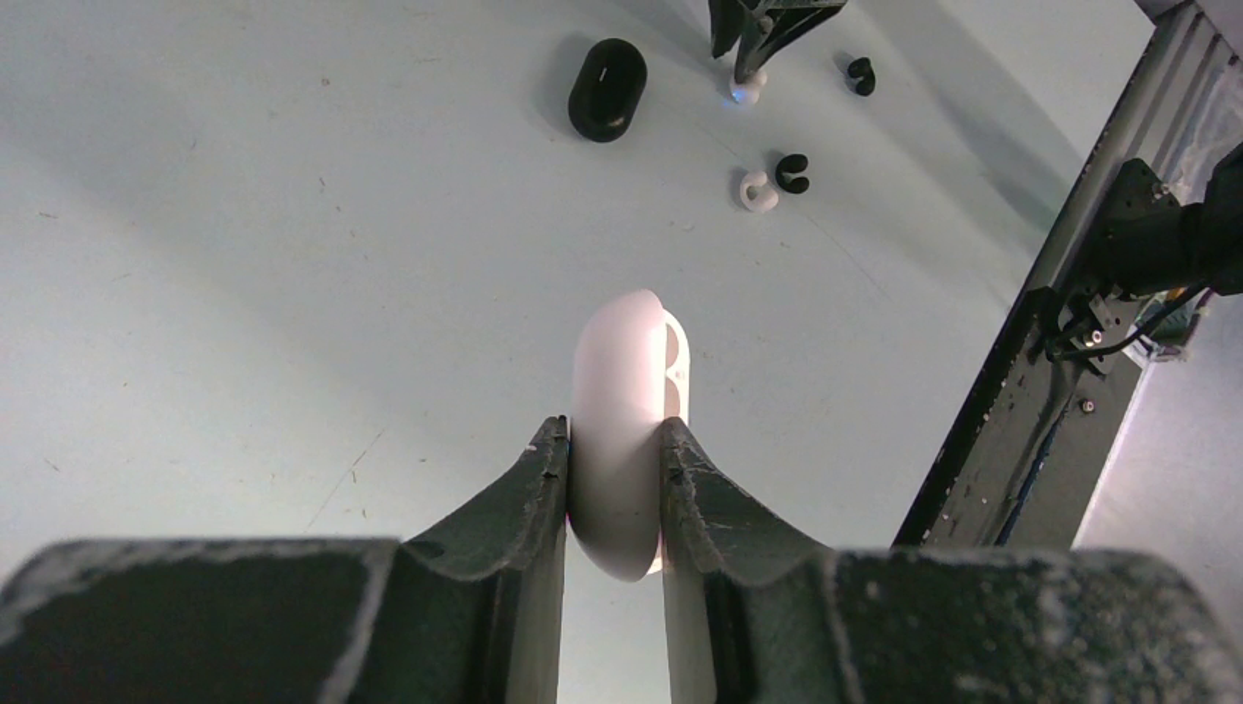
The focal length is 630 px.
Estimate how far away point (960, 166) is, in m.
0.49
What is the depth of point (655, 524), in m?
0.13
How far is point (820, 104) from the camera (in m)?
0.45
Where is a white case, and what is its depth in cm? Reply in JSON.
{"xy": [622, 365], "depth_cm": 13.5}
